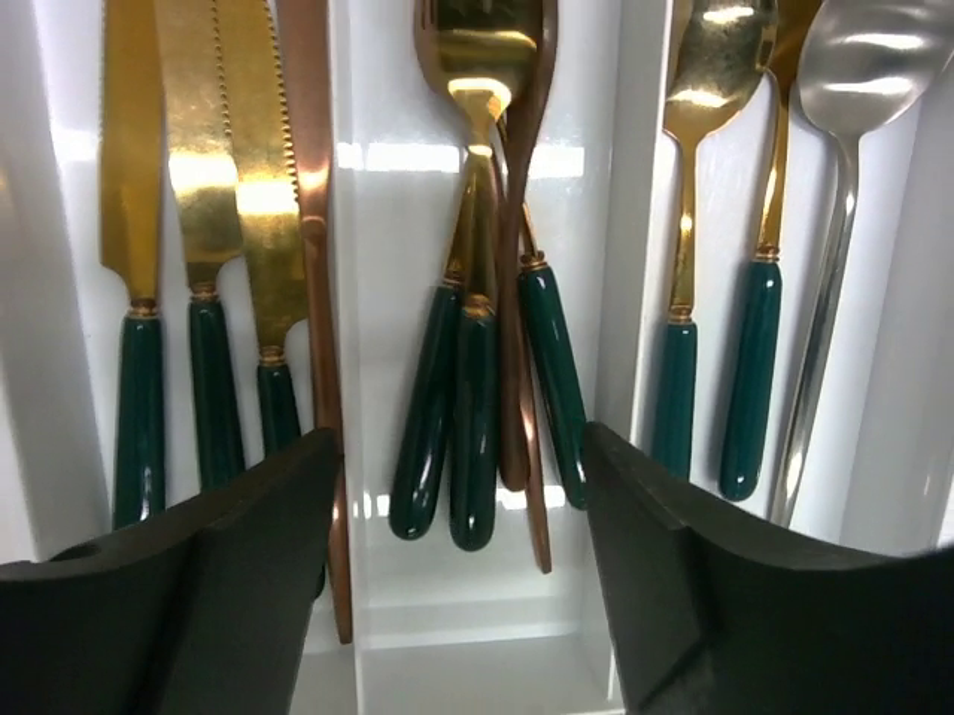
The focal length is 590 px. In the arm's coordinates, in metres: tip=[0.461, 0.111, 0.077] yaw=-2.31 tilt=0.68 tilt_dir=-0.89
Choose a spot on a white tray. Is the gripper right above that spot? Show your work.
White tray: at (462, 633)
Where the gripper would land: (450, 405)
Error right in the picture ≈ 0.004 m
Error up in the picture ≈ -0.089 m
Picture right, in the arm's axes = (cos(yaw), sin(yaw)) = (cos(-2.31), sin(-2.31)) = (-0.674, -0.739)
Picture up, in the arm's axes = (-sin(yaw), cos(yaw)) = (0.739, -0.674)
Move = error right * picture right + error up * picture up = 0.004 * (-0.674, -0.739) + (-0.089) * (0.739, -0.674) = (-0.068, 0.057) m
Target = tip + move = (0.461, 0.111) + (-0.068, 0.057) = (0.393, 0.168) m
Distance to move = sqrt((-0.068)^2 + 0.057^2) = 0.089 m
Lined up (within 0.02 m)? 0.089 >= 0.02, so no
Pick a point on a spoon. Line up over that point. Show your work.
Spoon: at (872, 55)
Where the gripper would land: (450, 405)
Error right in the picture ≈ 0.124 m
Error up in the picture ≈ 0.100 m
Picture right, in the arm's axes = (cos(yaw), sin(yaw)) = (cos(-2.31), sin(-2.31)) = (-0.674, -0.739)
Picture up, in the arm's axes = (-sin(yaw), cos(yaw)) = (0.739, -0.674)
Move = error right * picture right + error up * picture up = 0.124 * (-0.674, -0.739) + 0.100 * (0.739, -0.674) = (-0.010, -0.159) m
Target = tip + move = (0.461, 0.111) + (-0.010, -0.159) = (0.451, -0.048) m
Distance to move = sqrt((-0.010)^2 + (-0.159)^2) = 0.159 m
Lined up before the move (within 0.02 m)? 0.159 >= 0.02, so no
